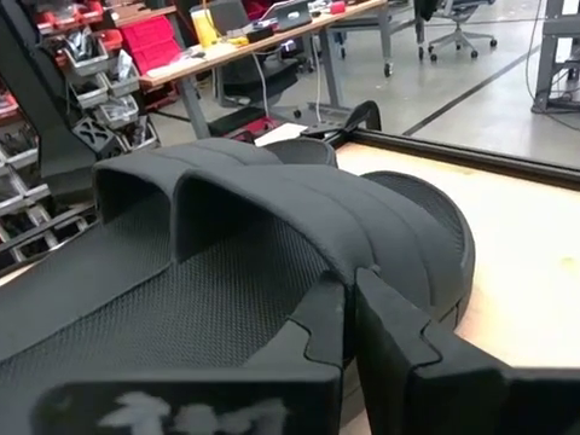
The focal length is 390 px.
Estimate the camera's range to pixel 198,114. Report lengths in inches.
Somewhere near 98.0 in.
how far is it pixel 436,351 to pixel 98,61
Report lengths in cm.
Straight line: 205.9 cm.
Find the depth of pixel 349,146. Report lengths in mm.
Close to 639 mm.
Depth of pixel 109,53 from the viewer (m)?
I'd estimate 1.823 m.
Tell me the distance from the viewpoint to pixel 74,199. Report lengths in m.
I'd say 0.436 m.
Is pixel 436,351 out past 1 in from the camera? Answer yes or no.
yes
